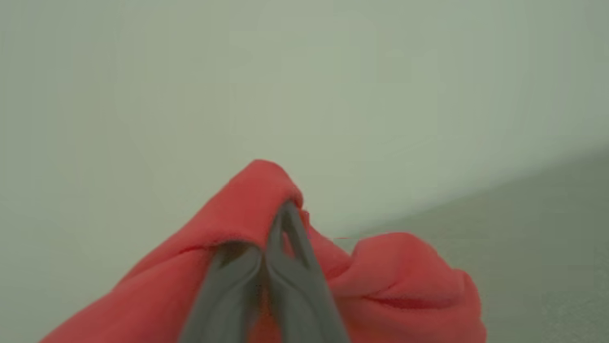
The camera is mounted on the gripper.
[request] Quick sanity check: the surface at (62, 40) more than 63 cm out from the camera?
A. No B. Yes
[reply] A.
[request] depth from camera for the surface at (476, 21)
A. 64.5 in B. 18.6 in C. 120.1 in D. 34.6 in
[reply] B.
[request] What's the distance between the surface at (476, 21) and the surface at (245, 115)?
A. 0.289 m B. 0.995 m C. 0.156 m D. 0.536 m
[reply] A.
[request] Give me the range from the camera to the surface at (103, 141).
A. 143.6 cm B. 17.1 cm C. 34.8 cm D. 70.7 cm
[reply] C.
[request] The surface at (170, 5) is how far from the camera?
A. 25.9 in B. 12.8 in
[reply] B.
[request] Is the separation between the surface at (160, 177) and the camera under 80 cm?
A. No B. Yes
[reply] B.
